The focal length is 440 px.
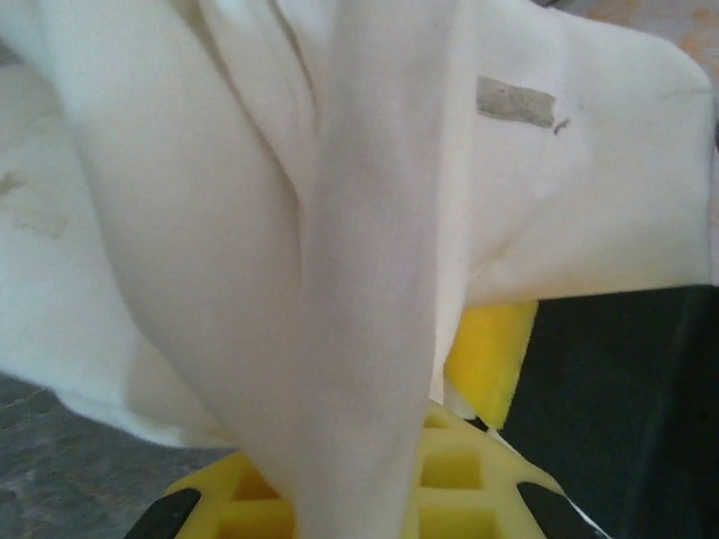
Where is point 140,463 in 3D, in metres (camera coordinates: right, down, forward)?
(-0.110, 0.099, 0.226)

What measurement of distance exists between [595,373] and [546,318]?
0.057ft

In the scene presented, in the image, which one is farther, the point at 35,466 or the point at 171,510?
the point at 35,466

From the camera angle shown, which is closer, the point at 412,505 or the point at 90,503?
the point at 412,505

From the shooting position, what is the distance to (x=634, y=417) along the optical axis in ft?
0.326

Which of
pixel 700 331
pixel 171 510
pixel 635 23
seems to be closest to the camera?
pixel 171 510

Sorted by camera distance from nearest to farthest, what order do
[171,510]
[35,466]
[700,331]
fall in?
[171,510] < [700,331] < [35,466]

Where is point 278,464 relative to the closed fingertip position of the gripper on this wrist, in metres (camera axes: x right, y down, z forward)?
(-0.013, -0.004, -0.023)

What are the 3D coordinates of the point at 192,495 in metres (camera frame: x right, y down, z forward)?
(-0.023, 0.032, 0.062)

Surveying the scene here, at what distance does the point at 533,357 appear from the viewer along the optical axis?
11.5cm

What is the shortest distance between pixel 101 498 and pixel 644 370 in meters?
0.237

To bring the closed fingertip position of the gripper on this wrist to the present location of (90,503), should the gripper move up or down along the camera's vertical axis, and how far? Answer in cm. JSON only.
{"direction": "down", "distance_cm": 7.7}

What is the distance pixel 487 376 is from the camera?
121 mm

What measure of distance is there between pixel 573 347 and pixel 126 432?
0.216 metres

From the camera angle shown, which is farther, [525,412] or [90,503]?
[90,503]

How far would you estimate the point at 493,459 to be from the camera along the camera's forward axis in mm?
69

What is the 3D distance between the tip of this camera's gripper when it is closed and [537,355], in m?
0.052

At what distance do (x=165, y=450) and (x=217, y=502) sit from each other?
0.666ft

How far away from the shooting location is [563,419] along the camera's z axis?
0.107 meters

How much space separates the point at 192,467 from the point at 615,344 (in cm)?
22.3

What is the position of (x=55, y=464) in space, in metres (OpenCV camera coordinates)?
(-0.139, 0.090, 0.204)

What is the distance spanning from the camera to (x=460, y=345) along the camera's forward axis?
0.437 ft

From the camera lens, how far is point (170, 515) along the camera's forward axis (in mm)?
57

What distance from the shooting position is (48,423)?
0.675 feet

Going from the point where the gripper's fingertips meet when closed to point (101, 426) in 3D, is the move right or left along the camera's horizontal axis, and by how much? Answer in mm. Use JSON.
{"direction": "left", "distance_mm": 127}

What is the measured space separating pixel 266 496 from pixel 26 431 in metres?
0.194

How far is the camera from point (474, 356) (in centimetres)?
12.7
